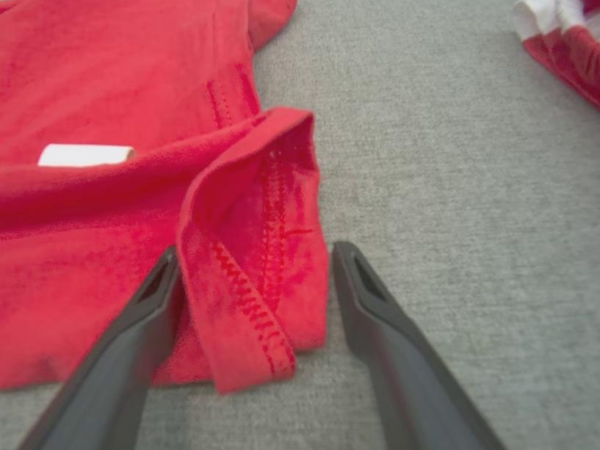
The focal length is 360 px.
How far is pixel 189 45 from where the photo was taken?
155mm

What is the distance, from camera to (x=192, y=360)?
0.086 metres

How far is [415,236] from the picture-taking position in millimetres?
110

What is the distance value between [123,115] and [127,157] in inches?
1.59

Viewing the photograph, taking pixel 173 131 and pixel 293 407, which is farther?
pixel 173 131

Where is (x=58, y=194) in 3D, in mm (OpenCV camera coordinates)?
(-70, -9, 96)

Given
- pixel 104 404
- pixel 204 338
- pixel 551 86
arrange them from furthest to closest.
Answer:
pixel 551 86, pixel 204 338, pixel 104 404

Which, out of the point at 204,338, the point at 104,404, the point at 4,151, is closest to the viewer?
the point at 104,404

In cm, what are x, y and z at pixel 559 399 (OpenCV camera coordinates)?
(5.7, 3.9, 8.7)

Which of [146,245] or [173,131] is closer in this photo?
[146,245]

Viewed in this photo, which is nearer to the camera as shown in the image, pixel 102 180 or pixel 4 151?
pixel 102 180

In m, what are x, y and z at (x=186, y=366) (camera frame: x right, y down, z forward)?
(-0.028, 0.035, 0.086)

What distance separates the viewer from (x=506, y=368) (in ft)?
0.297

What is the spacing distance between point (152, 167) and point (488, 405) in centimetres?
10.1

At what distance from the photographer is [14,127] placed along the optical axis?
0.131 m

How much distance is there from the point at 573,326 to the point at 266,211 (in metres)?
0.082

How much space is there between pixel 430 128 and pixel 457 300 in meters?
0.066

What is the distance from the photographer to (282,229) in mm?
104

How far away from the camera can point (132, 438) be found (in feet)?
0.217

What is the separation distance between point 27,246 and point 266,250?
0.239ft

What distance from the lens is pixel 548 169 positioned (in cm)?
12.7

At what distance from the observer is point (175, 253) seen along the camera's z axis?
9.4cm
